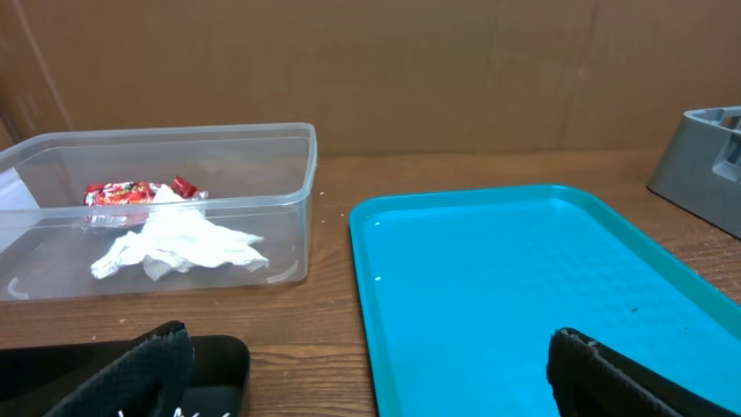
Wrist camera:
**Question:** In the wrist image, what vertical offset does the black tray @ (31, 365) have from the end effector's pointing axis? (Unit: inches)
**Answer:** Should be 5.0 in down.

